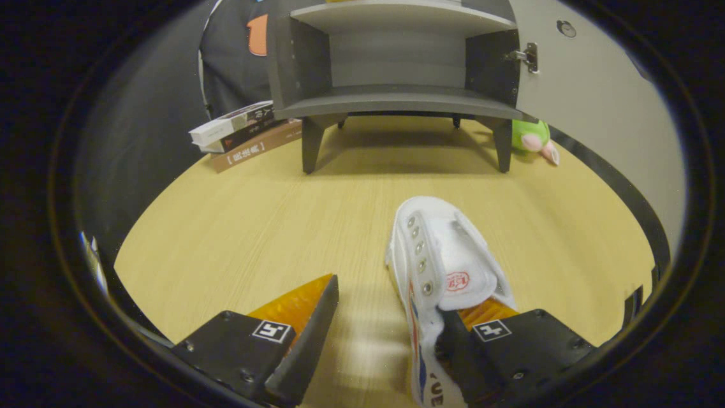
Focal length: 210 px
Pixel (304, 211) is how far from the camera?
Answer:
Estimated at 263 millimeters.
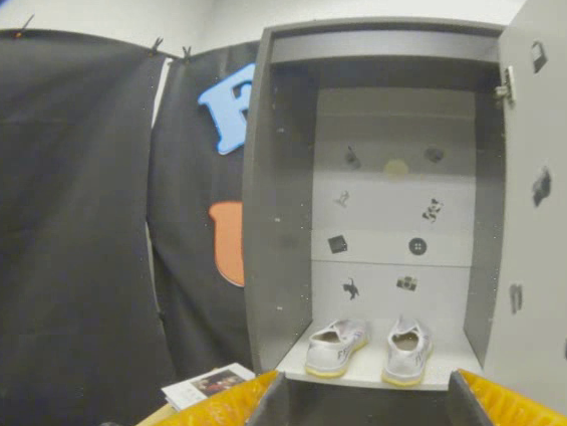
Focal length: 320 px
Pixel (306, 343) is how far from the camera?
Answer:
Estimated at 580 millimeters.
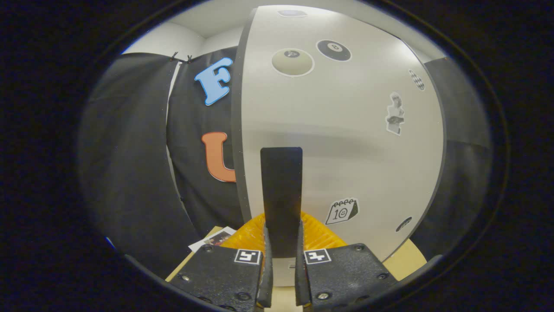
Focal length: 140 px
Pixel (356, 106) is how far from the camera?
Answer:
Estimated at 149 millimeters.
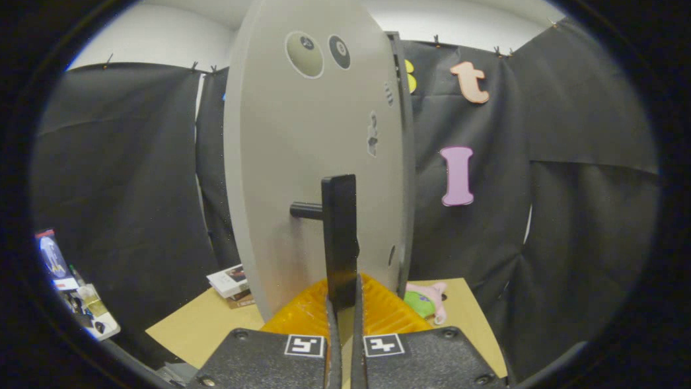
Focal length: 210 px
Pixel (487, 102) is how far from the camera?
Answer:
Estimated at 704 millimeters.
